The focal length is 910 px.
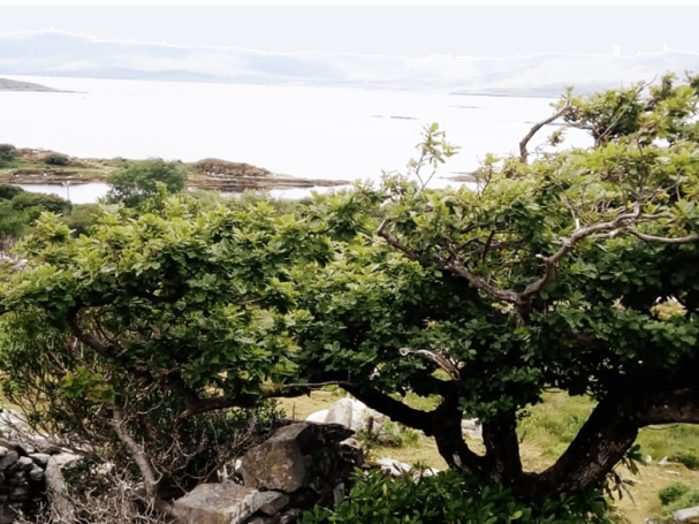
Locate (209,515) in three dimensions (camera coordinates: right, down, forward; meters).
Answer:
(-1.55, 2.83, 10.32)

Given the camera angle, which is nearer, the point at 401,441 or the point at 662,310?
the point at 662,310

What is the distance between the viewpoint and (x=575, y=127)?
37.8ft

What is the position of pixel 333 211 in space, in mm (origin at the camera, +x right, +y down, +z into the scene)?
(-150, -512, 9227)

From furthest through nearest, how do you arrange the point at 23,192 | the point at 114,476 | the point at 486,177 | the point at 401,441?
the point at 23,192
the point at 401,441
the point at 114,476
the point at 486,177

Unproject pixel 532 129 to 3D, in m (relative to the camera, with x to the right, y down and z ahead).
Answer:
(2.28, -1.64, 11.13)

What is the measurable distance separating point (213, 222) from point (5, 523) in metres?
5.83

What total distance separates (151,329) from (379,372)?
102 inches

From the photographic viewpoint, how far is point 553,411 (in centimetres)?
2007

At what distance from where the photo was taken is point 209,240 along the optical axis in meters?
9.22

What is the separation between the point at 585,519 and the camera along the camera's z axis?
9.80 m

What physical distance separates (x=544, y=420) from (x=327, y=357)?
390 inches

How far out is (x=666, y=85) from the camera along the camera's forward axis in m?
11.5

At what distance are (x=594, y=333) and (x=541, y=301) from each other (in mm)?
855

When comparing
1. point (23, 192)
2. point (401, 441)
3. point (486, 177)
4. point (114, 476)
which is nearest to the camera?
point (486, 177)

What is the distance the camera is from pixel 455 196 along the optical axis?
8562mm

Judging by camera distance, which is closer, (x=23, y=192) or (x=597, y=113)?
(x=597, y=113)

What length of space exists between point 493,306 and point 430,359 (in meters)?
0.96

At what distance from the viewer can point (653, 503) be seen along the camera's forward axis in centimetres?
1371

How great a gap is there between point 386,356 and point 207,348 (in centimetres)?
190

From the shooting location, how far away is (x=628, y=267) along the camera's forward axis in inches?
328

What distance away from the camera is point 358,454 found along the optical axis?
12535 mm

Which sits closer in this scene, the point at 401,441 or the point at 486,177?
the point at 486,177
